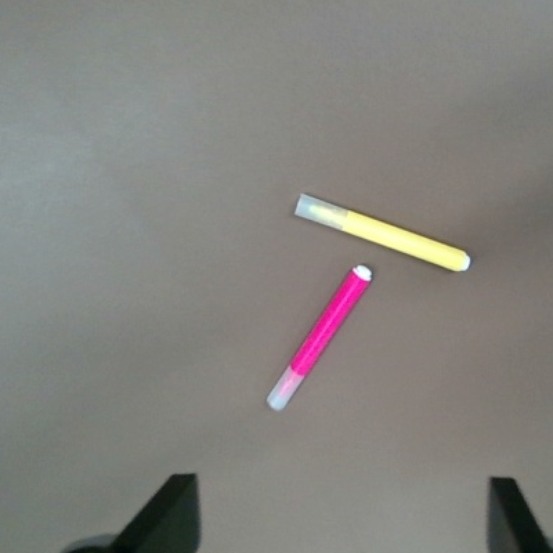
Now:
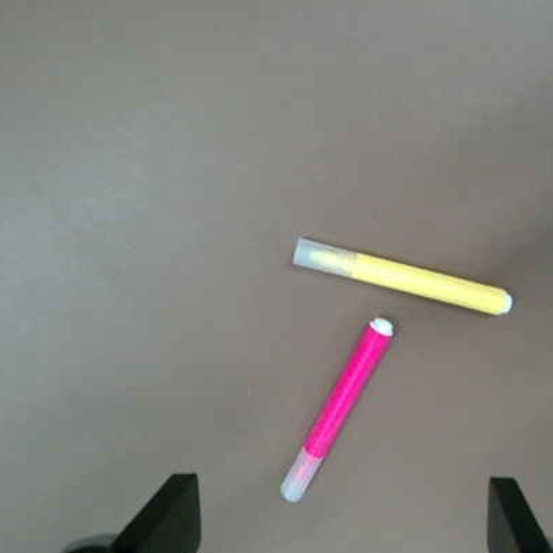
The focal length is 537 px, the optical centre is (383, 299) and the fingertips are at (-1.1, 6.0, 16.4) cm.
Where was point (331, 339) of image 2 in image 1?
[319, 279]
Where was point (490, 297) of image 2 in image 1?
[453, 257]
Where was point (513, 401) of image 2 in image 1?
[464, 344]
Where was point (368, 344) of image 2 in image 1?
[350, 286]
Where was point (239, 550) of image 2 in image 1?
[228, 448]
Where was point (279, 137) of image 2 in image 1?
[292, 107]
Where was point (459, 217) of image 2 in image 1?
[435, 188]
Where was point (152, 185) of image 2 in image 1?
[180, 136]
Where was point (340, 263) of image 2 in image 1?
[334, 217]
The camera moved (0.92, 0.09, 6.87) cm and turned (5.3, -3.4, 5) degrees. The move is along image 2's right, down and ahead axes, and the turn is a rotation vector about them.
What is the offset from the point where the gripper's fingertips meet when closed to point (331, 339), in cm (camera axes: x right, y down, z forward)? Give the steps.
Same point in image 1: (319, 279)
Lens distortion: small
With the camera's turn undone = (319, 279) rotated by (-5.3, 3.4, -5) degrees = (352, 333)
Shift in x = 352 - 331 = 21 px
Pixels from centre = 352 - 383 = -31 px
Depth = (focal length * move right - pixels from centre * move ahead) / shift = (537 * 0.92 - (-31) * 6.87) / 21 = (494.04 - (-212.97)) / 21 = 707.01 / 21 = 33.7 cm
Right of the camera = (x - centre x) * depth / focal length = (331 - 383) * 33.7 / 537 = -3.3 cm
Down from the camera = (y - centre y) * depth / focal length = (339 - 299) * 33.7 / 537 = 2.5 cm
Offset = (right, down, depth) - fingertips = (-3.3, 2.5, 33.7) - (-1.1, 6.0, 16.4) = (-2.2, -3.5, 17.3) cm
Is that point where the fingertips would close? no
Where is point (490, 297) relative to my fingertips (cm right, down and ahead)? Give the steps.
Same point in image 1: (453, 257)
Lens distortion: small
With the camera's turn undone = (453, 257) rotated by (-5.3, 3.4, -5) degrees = (484, 299)
Shift in x = 484 - 490 = -6 px, too small to triangulate
Estimated depth: about 32.6 cm
Right of the camera = (x - centre x) * depth / focal length = (490 - 383) * 32.6 / 537 = 6.5 cm
Down from the camera = (y - centre y) * depth / focal length = (297 - 299) * 32.6 / 537 = -0.1 cm
Offset = (right, down, depth) - fingertips = (6.5, -0.1, 32.6) - (-1.1, 6.0, 16.4) = (7.6, -6.1, 16.2) cm
Is that point where the fingertips would close? no
